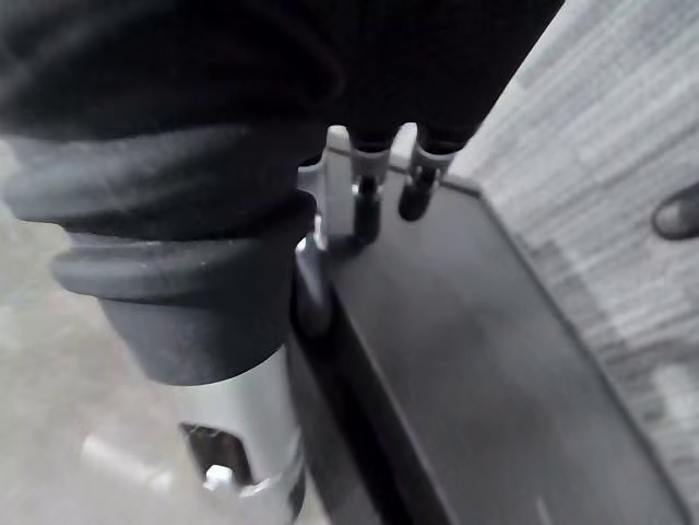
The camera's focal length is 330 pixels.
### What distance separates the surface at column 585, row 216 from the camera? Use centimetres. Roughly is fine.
50 centimetres

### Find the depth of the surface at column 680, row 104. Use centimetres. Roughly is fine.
42 centimetres

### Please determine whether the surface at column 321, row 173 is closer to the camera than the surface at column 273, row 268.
no

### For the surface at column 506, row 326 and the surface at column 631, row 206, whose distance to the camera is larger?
the surface at column 631, row 206

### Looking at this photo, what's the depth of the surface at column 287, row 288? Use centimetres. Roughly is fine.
7 centimetres

